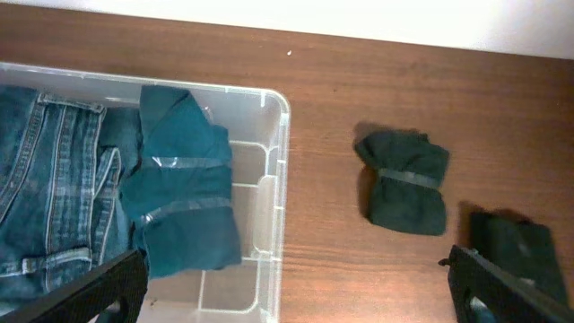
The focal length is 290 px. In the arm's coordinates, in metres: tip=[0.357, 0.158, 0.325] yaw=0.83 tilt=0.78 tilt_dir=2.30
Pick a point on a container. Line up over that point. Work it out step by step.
Container: pixel (230, 295)
Going straight down, the gripper lands at: (260, 265)
Error right in the picture ~ -0.039 m
Error up in the picture ~ -0.039 m
Picture right, in the arm's axes = (cos(yaw), sin(yaw)) = (cos(0.83), sin(0.83)) = (0.675, 0.738)
Picture up, in the arm's axes = (-sin(yaw), cos(yaw)) = (-0.738, 0.675)
Move = error right * picture right + error up * picture up = -0.039 * (0.675, 0.738) + (-0.039) * (-0.738, 0.675) = (0.002, -0.055) m
Goal = tip + move = (0.357, 0.158) + (0.002, -0.055) = (0.359, 0.103) m
Distance to move = sqrt(0.002**2 + (-0.055)**2) = 0.055 m
Already lined up (within 0.02 m)? 0.055 >= 0.02, so no
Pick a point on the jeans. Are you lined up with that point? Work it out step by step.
Jeans: pixel (58, 173)
Going straight down, the gripper lands at: (260, 265)
Error right in the picture ~ -0.232 m
Error up in the picture ~ 0.094 m
Picture right, in the arm's axes = (cos(yaw), sin(yaw)) = (cos(0.83), sin(0.83)) = (0.675, 0.738)
Picture up, in the arm's axes = (-sin(yaw), cos(yaw)) = (-0.738, 0.675)
Move = error right * picture right + error up * picture up = -0.232 * (0.675, 0.738) + 0.094 * (-0.738, 0.675) = (-0.226, -0.108) m
Goal = tip + move = (0.357, 0.158) + (-0.226, -0.108) = (0.131, 0.050) m
Distance to move = sqrt((-0.226)**2 + (-0.108)**2) = 0.250 m
Lined up (within 0.02 m)? 0.250 >= 0.02, so no
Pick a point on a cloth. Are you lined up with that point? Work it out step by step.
Cloth: pixel (409, 161)
Going straight down, the gripper lands at: (260, 265)
Error right in the picture ~ 0.228 m
Error up in the picture ~ 0.158 m
Picture right, in the arm's axes = (cos(yaw), sin(yaw)) = (cos(0.83), sin(0.83)) = (0.675, 0.738)
Picture up, in the arm's axes = (-sin(yaw), cos(yaw)) = (-0.738, 0.675)
Move = error right * picture right + error up * picture up = 0.228 * (0.675, 0.738) + 0.158 * (-0.738, 0.675) = (0.037, 0.275) m
Goal = tip + move = (0.357, 0.158) + (0.037, 0.275) = (0.394, 0.433) m
Distance to move = sqrt(0.037**2 + 0.275**2) = 0.277 m
Lined up (within 0.02 m)? 0.277 >= 0.02, so no
